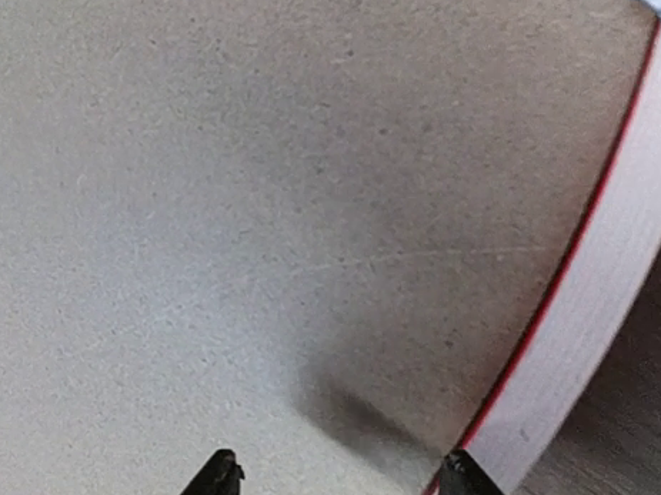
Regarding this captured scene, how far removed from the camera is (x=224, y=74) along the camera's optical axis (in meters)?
0.120

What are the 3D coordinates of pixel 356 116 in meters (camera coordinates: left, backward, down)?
(-0.006, -0.111, -0.031)

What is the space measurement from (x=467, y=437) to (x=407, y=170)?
0.066 metres

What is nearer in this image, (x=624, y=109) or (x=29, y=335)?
(x=624, y=109)

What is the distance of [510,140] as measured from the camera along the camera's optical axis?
10.1cm

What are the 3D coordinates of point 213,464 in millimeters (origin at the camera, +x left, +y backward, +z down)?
(23, -86, 42)

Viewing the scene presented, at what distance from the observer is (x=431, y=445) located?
116 mm

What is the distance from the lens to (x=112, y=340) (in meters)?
0.142

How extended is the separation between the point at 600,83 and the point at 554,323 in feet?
0.179

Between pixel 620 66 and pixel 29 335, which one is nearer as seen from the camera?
pixel 620 66

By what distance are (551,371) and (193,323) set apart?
0.094 meters

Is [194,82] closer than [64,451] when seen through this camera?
Yes

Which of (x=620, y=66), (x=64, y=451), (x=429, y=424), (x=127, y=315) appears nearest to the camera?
(x=620, y=66)

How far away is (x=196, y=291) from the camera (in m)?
0.130

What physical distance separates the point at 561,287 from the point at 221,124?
0.302 feet

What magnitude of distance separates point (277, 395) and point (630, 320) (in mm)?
92

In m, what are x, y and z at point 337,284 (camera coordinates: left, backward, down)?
(-0.002, -0.117, 0.009)

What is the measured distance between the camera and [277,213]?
0.120m

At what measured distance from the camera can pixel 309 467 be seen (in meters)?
0.127

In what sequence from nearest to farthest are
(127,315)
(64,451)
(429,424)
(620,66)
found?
(620,66) < (429,424) < (127,315) < (64,451)

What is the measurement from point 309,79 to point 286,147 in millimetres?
18

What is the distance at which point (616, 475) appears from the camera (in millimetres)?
102

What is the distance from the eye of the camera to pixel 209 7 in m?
0.119
